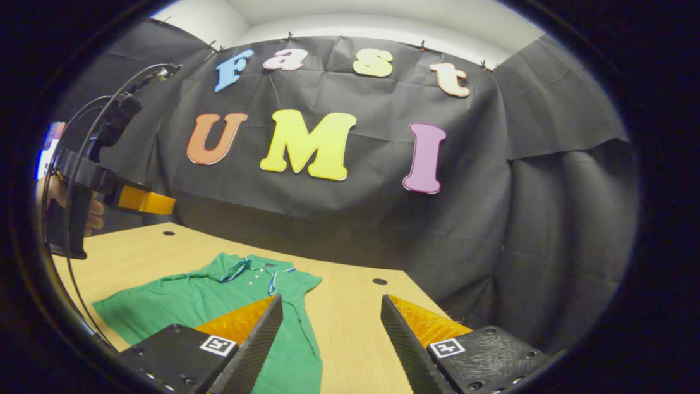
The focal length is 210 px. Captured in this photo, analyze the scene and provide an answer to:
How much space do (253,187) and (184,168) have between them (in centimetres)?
41.0

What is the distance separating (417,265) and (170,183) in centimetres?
119.4

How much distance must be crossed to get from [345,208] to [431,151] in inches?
16.76

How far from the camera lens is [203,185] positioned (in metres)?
0.717

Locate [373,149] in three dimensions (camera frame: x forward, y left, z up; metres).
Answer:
(0.764, -0.090, 0.208)

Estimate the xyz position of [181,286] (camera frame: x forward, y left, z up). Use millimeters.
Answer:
(302, 391, -231)

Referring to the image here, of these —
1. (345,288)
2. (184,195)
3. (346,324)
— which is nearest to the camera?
(346,324)

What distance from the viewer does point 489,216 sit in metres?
0.713

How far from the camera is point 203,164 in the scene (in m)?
0.725

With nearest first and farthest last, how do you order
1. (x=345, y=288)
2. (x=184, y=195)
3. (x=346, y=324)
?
1. (x=346, y=324)
2. (x=345, y=288)
3. (x=184, y=195)

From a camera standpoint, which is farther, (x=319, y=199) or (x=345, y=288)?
(x=319, y=199)

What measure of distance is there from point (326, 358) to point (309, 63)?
1232mm

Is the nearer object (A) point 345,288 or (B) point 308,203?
(A) point 345,288

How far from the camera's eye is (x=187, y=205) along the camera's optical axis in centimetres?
70.6

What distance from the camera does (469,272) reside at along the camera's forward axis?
69.0 centimetres

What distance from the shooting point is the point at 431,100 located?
79.2 centimetres

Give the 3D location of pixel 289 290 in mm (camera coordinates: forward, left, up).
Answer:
(440, 148, -263)

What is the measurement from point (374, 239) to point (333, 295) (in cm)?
32.9

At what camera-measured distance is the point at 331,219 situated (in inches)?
29.09

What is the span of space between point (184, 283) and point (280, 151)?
2.061ft

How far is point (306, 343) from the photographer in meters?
0.264

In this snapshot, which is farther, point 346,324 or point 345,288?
point 345,288

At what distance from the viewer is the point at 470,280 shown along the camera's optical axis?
0.683 metres
